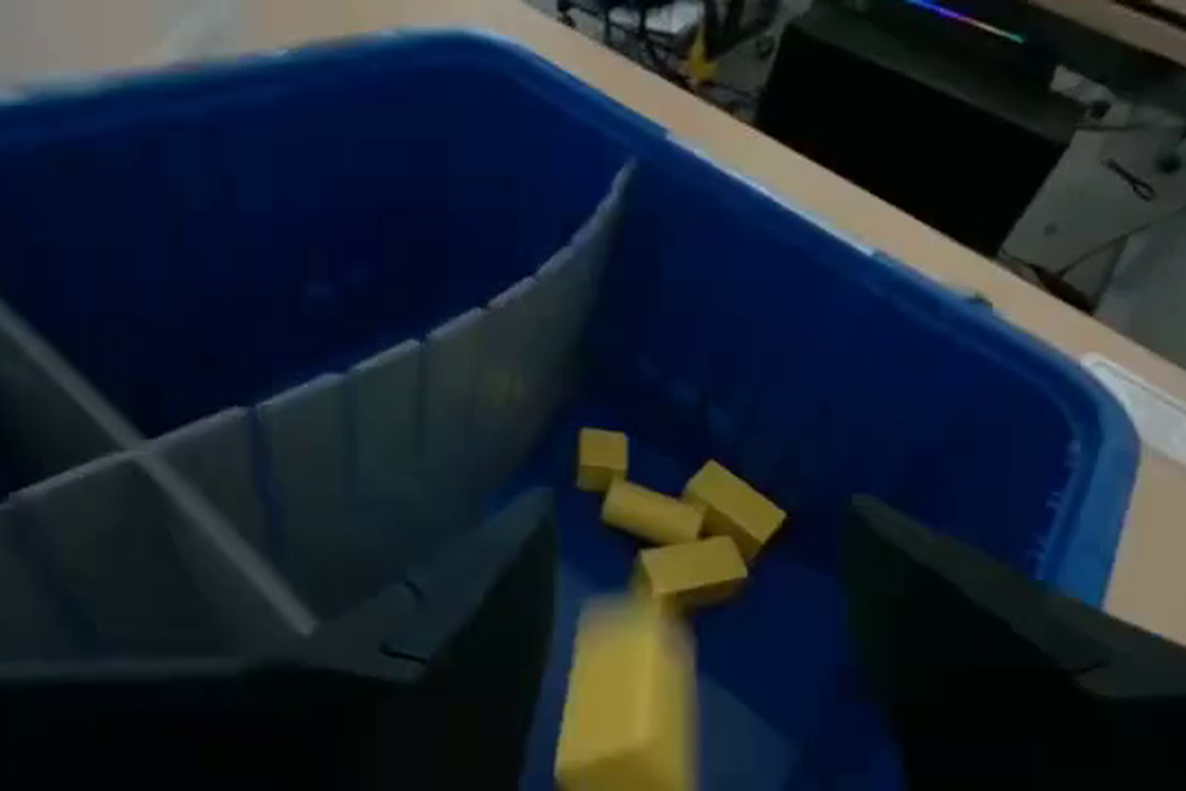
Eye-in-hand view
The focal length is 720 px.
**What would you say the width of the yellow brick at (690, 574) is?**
About 3.4 centimetres

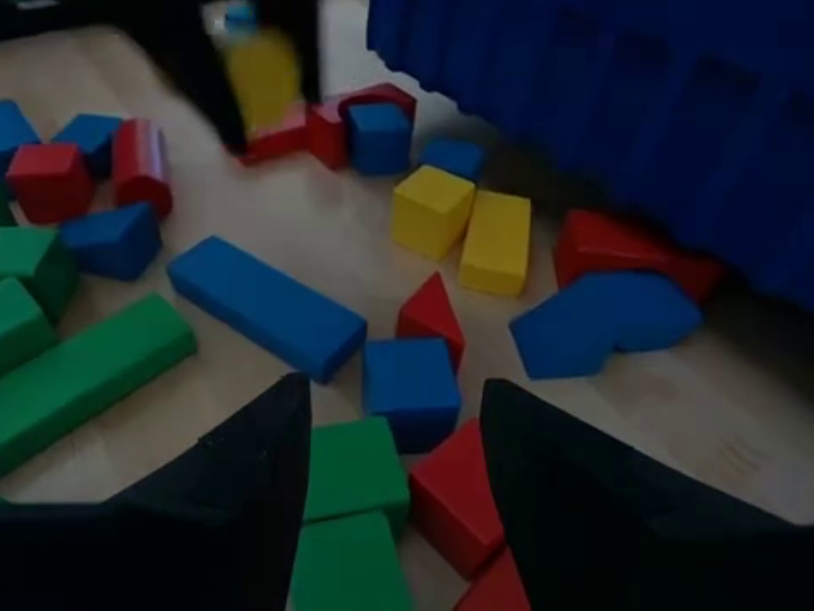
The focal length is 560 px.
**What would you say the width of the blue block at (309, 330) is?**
About 3.1 centimetres

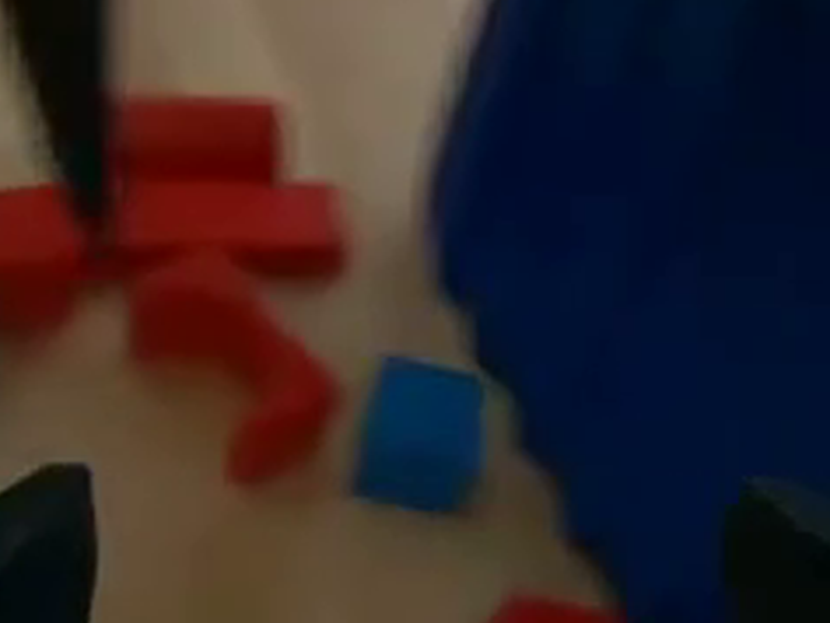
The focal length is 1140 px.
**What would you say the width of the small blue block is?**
About 3.4 centimetres

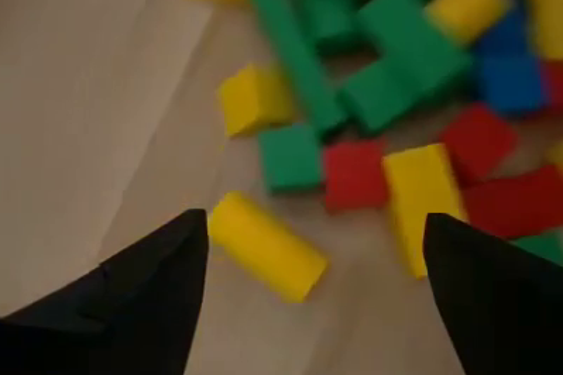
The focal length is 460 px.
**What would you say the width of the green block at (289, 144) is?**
About 3.0 centimetres

